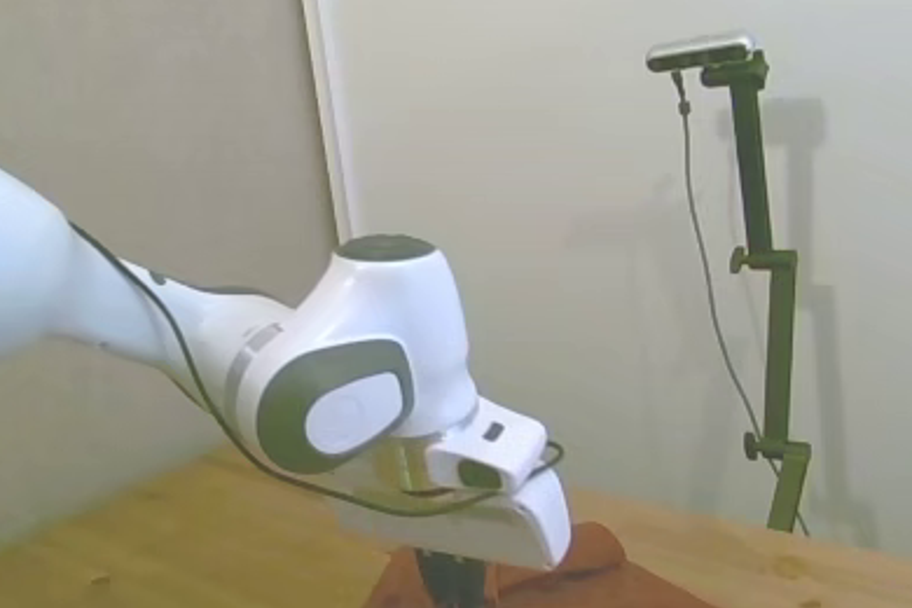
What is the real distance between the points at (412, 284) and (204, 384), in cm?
16.3
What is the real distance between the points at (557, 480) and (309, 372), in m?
0.216
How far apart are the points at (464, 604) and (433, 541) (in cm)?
6.8
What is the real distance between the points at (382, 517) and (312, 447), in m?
0.178
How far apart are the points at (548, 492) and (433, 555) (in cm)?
12.7
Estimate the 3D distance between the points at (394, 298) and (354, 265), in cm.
3.4
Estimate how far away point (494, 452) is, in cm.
64.7
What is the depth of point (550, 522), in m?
0.657
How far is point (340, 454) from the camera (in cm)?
58.9
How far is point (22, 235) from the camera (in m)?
0.457
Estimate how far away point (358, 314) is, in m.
0.597
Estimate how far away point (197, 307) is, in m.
0.652
